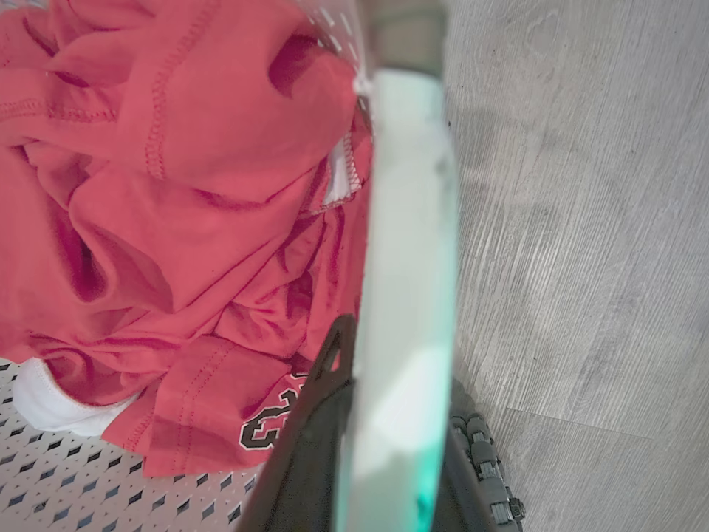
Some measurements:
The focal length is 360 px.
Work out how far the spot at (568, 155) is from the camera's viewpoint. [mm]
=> Approx. 380 mm
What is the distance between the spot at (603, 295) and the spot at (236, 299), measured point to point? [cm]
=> Approx. 40.5 cm
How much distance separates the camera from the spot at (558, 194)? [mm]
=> Approx. 388 mm
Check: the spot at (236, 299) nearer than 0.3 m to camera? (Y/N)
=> Y
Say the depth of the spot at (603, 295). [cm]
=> Approx. 39.8 cm
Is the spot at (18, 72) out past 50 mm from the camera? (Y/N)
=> Y
